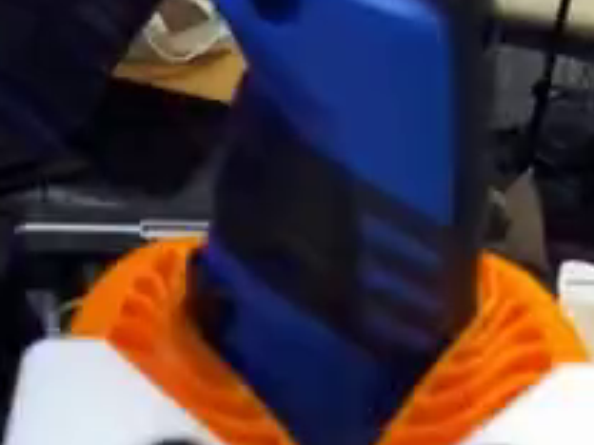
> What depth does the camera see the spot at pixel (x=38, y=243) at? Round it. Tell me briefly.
Around 27 cm.
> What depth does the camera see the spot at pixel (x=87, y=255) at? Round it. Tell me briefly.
Around 28 cm.
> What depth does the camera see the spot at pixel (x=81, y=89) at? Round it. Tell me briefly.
Around 93 cm.
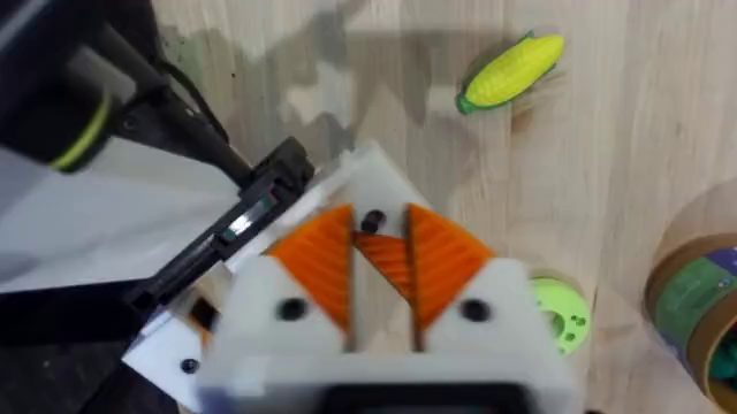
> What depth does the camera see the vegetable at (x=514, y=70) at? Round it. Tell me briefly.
Around 32 cm.
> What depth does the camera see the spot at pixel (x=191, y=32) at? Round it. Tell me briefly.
Around 34 cm.
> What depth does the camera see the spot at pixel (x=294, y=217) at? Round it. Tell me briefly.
Around 19 cm.
